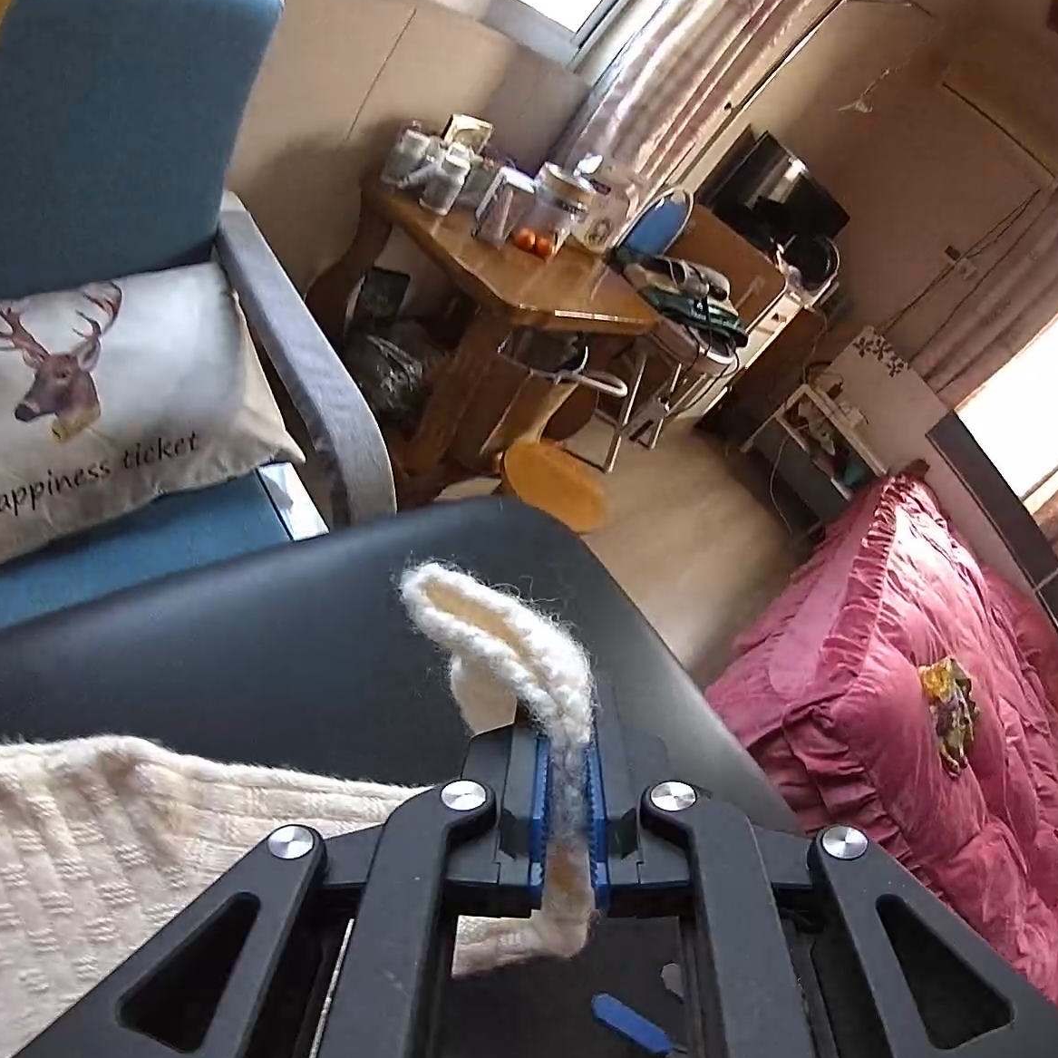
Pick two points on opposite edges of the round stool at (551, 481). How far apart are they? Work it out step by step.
True size ≈ 24.8 cm
Endpoints: (502, 455), (606, 510)
Apparent size = √((606 − 502)² + (510 − 455)²) = 118 px
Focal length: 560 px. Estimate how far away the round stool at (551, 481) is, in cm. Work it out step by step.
Depth = focal length × true size ÷ apparent size = 560 × 24.8 ÷ 118 = 117.7 cm
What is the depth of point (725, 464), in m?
2.285
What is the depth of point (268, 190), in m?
0.796
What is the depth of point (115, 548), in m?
0.455
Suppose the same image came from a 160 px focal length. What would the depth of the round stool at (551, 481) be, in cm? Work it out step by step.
Depth = focal length × true size ÷ apparent size = 160 × 24.8 ÷ 118 = 33.6 cm
